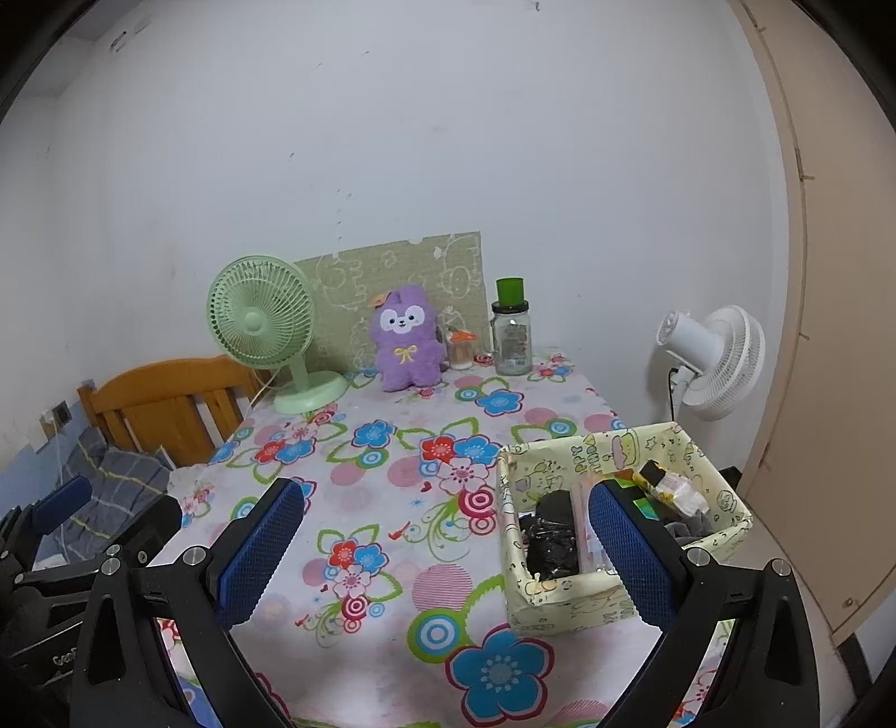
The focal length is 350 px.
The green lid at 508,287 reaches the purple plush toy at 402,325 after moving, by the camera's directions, 7.9 inches to the left, 2.4 inches down and 2.4 inches forward.
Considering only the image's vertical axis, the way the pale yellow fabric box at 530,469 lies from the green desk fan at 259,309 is down.
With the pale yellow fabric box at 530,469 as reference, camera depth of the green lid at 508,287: farther.
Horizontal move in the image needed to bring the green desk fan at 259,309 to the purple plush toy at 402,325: right.
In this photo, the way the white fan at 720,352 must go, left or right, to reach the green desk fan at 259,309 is left.
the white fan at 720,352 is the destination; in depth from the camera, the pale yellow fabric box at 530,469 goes farther
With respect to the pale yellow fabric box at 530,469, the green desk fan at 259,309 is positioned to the left in the frame.
